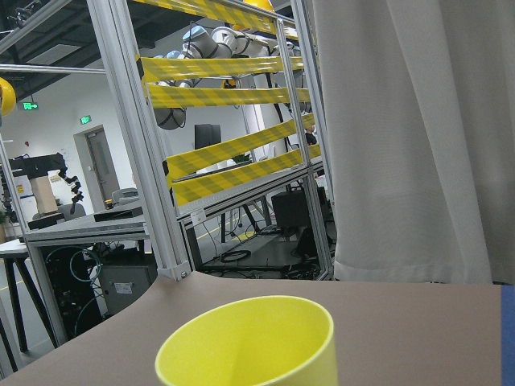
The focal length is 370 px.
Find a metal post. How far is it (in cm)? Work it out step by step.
Location: (109, 14)
Opposite edges: (124, 142), (154, 134)
Size in the image = √((154 - 124)² + (142 - 134)²) = 31 px
Physical size ≈ 4.0 cm
Distance from the camera = focal length · physical size / size in the image = 370 · 4.0 / 31 = 47.7 cm
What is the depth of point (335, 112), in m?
0.945
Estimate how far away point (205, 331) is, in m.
0.192
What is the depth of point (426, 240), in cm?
92.9
